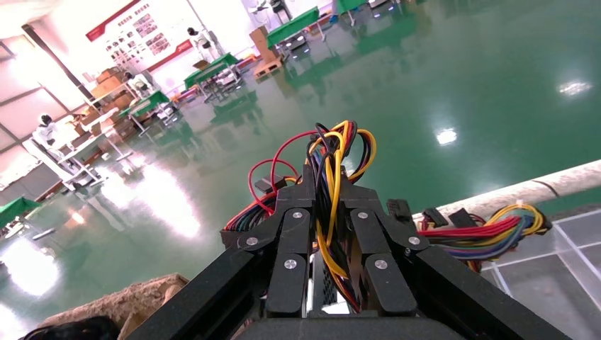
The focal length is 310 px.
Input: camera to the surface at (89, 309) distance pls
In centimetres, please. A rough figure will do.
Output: 39 cm from the camera.
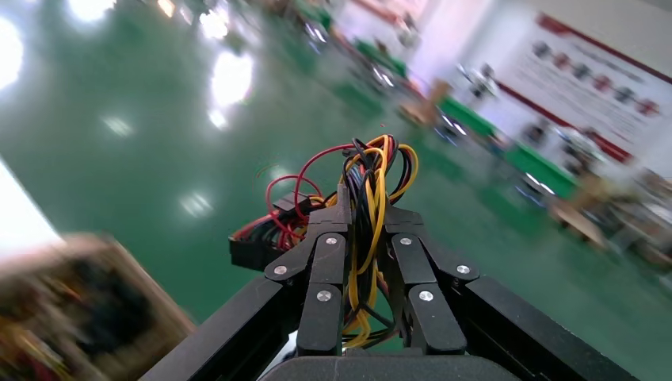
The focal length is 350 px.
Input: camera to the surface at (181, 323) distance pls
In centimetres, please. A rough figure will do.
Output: 47 cm from the camera.
